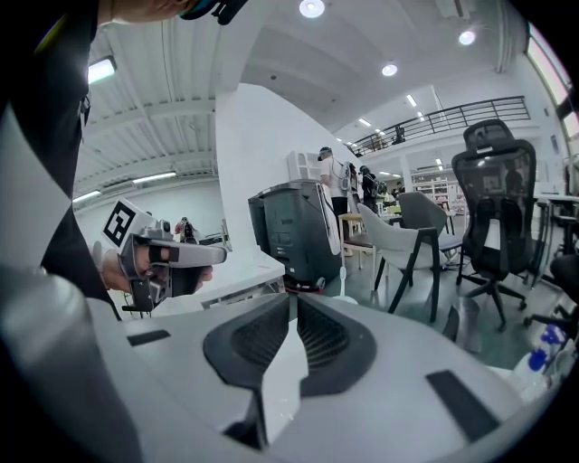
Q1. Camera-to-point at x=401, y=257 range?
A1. The depth is 0.63 meters.

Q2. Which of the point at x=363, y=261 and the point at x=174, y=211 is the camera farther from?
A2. The point at x=174, y=211, I'd say.

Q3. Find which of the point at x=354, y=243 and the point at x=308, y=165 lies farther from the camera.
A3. I think the point at x=308, y=165.

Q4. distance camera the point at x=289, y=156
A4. I'd estimate 2.50 meters.

